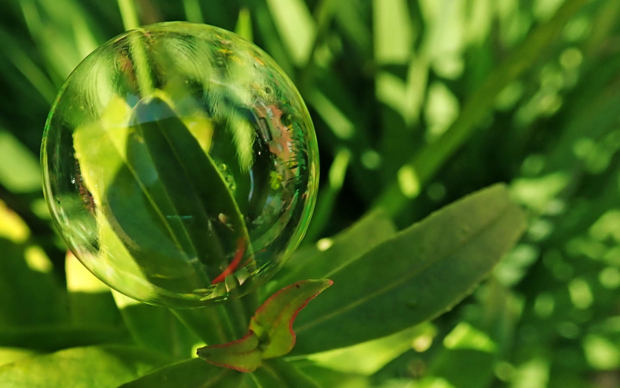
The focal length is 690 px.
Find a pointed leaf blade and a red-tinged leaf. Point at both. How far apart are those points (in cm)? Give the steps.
Pointed leaf blade: at (234, 354), depth ≈ 10.3 cm
Red-tinged leaf: at (283, 316), depth ≈ 10.7 cm
Gap in the image plane ≈ 0.9 cm
Depth gap = 10.7 − 10.3 = 0.4 cm
Total distance = √(gap in the image plane² + depth gap²) = √(0.9² + 0.4²) = 1.0 cm
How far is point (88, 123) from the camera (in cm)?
9.3
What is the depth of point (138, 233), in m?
0.09
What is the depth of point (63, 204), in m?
0.10
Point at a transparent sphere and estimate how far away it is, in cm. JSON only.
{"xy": [180, 164], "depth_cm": 9.7}
